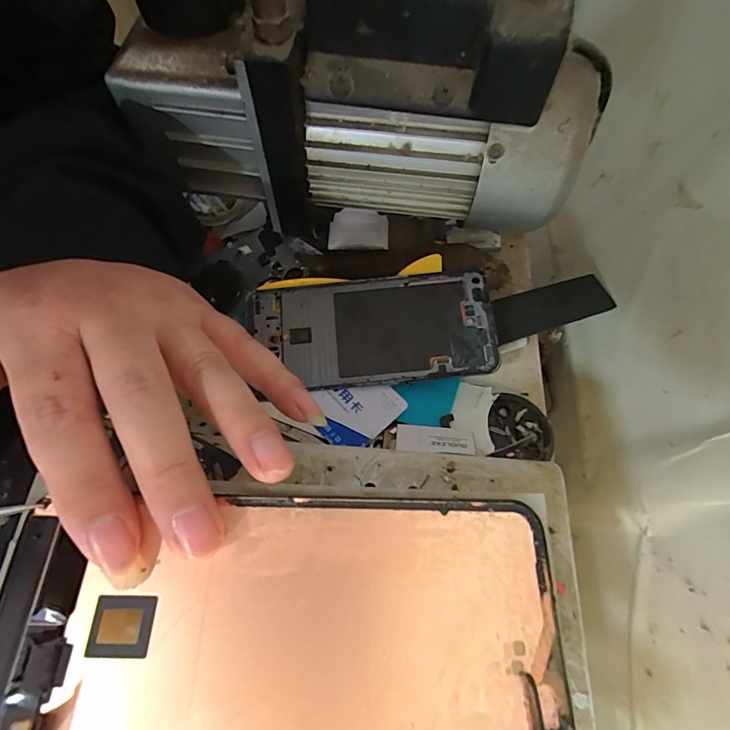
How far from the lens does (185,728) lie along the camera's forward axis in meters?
0.11

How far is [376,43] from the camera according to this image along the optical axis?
8.57 inches

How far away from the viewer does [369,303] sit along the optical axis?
289 mm

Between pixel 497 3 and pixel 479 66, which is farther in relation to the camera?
pixel 479 66

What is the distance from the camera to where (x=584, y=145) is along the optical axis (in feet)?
0.78

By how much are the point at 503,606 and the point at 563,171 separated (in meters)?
0.23

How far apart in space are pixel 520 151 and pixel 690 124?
139 mm

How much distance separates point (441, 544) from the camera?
5.26 inches

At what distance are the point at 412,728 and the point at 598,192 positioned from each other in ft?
1.36

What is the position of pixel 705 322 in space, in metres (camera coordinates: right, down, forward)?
(0.197, -0.025, 0.247)

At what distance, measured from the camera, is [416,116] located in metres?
0.24

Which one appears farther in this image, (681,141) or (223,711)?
(681,141)

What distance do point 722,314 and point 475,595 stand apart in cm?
21.9

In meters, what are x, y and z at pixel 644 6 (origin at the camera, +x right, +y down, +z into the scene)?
(0.227, -0.291, 0.345)

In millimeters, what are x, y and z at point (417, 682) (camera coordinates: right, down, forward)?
(15, 88, 118)

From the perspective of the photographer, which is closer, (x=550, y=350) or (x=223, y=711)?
(x=223, y=711)

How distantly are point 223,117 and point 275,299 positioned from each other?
11.0 cm

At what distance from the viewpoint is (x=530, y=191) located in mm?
253

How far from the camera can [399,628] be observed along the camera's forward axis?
0.12m

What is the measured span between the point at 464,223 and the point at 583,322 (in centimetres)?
15.3

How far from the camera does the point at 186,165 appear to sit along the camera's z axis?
27.5 centimetres

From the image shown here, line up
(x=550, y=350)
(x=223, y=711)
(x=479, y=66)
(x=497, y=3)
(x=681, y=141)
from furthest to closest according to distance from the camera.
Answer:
(x=550, y=350), (x=681, y=141), (x=479, y=66), (x=497, y=3), (x=223, y=711)

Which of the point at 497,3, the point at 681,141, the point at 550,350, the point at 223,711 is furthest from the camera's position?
the point at 550,350
